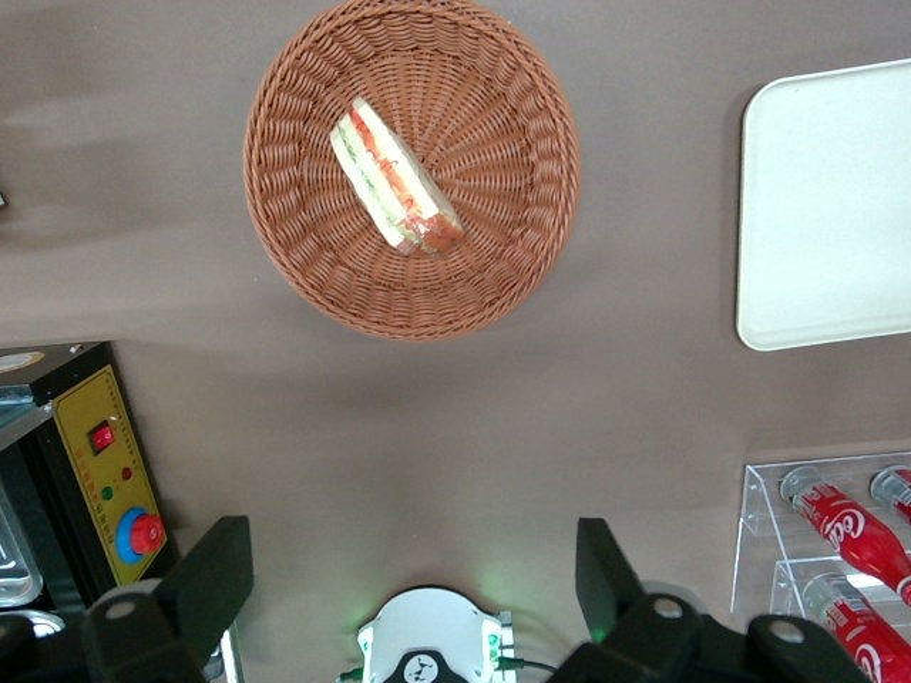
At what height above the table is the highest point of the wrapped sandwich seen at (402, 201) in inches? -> 5.1 inches
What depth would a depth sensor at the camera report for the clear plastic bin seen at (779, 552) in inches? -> 27.2 inches
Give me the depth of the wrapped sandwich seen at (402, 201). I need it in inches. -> 16.8 inches
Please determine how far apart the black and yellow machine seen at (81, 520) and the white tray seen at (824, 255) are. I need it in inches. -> 30.8 inches
